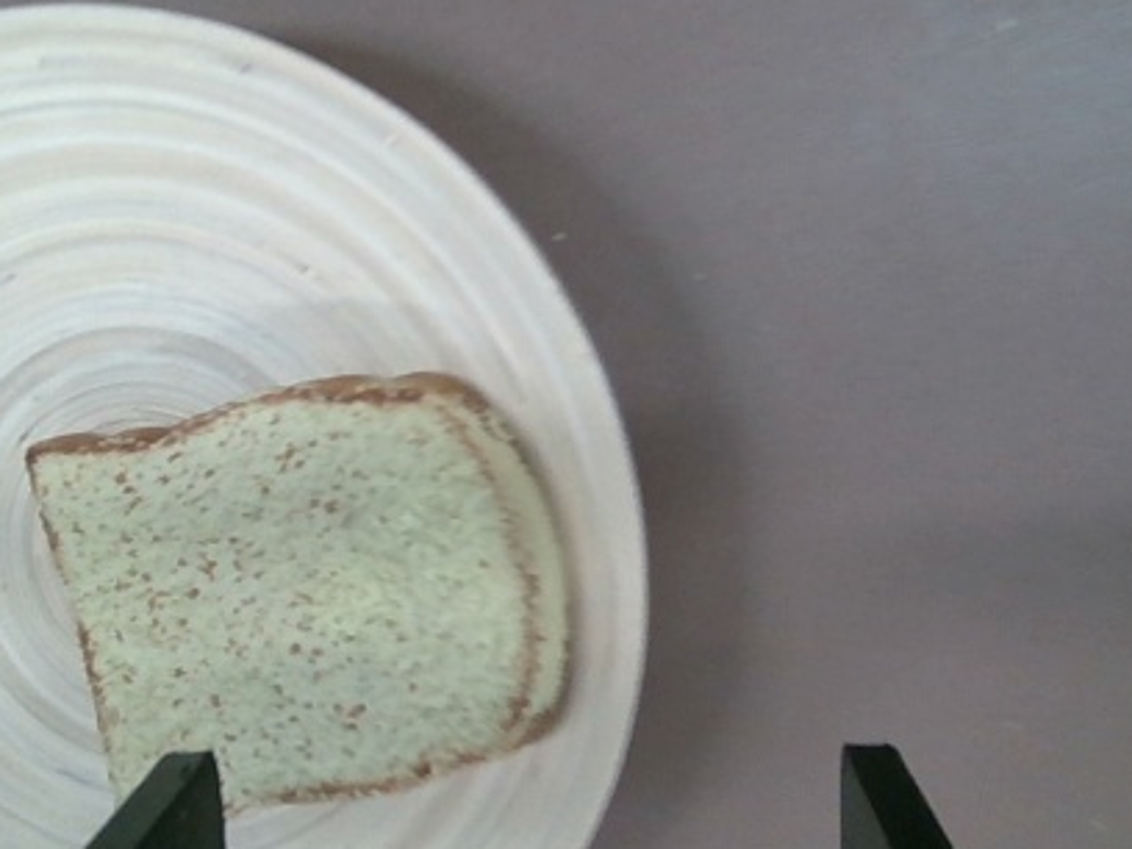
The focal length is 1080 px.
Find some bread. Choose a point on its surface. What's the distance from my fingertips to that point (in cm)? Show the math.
Where the fingertips would meet: pixel (532, 769), depth ≈ 16.4 cm
Bread: pixel (314, 570), depth ≈ 27.6 cm
Ahead = object depth - fingertip depth = 27.6 - 16.4 = 11.2 cm
Right of the fingertips ≈ -6.3 cm
Down from the fingertips ≈ -1.1 cm
Distance = √(ahead² + right² + down²) = √(11.2² + (-6.3)² + (-1.1)²) = 12.9 cm
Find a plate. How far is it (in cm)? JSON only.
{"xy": [26, 223], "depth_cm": 29.4}
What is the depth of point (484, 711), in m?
0.27
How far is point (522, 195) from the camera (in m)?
0.29
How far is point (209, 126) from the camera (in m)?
0.28
